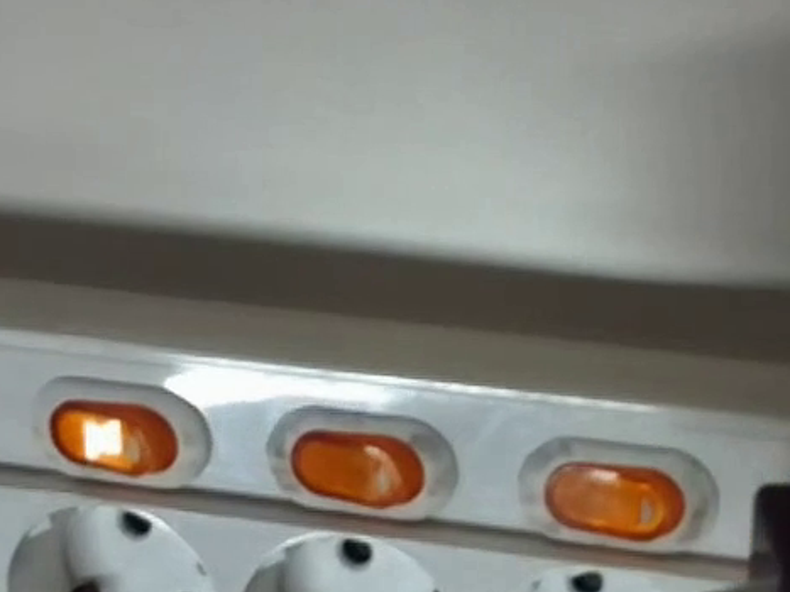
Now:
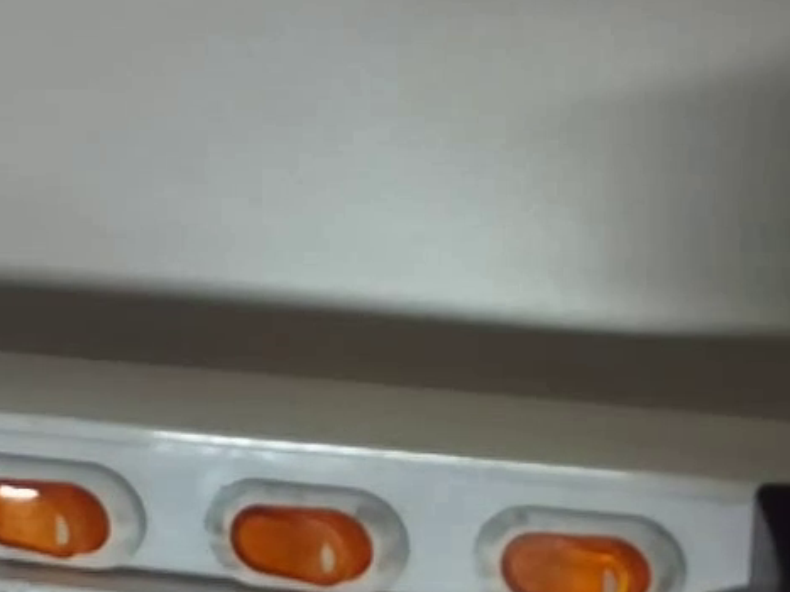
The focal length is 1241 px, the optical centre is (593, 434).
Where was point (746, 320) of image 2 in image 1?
[779, 273]
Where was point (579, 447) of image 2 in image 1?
[620, 385]
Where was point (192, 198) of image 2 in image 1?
[258, 144]
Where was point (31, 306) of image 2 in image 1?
[101, 244]
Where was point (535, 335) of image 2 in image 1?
[578, 283]
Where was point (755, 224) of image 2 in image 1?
out of view
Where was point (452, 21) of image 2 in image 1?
out of view
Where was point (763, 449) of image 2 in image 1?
out of view
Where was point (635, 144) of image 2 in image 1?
[680, 102]
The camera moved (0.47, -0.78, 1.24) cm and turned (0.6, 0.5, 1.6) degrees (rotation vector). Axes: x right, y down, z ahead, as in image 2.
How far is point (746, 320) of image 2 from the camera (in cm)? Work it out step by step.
Match in image 1: (779, 273)
Lens distortion: small
With the camera's turn undone = (779, 273) rotated by (-0.6, -0.5, -1.6) degrees = (763, 281)
Parallax in y = 281 - 320 = -39 px
Pixels from centre = 281 - 434 = -153 px
Depth = (focal length * move down - pixels from centre * move ahead) / parallax = (1241 * (-0.78) - (-153) * 1.24) / (-39) = (-967.98 - (-189.72)) / (-39) = -778.26 / (-39) = 20.0 cm
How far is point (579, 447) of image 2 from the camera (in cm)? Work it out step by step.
Match in image 1: (620, 385)
Lens distortion: small
With the camera's turn undone = (620, 385) rotated by (-0.6, -0.5, -1.6) degrees = (608, 397)
Parallax in y = 397 - 447 = -50 px
Pixels from centre = 397 - 434 = -37 px
Depth = (focal length * move down - pixels from centre * move ahead) / parallax = (1241 * (-0.78) - (-37) * 1.24) / (-50) = (-967.98 - (-45.88)) / (-50) = -922.1 / (-50) = 18.4 cm
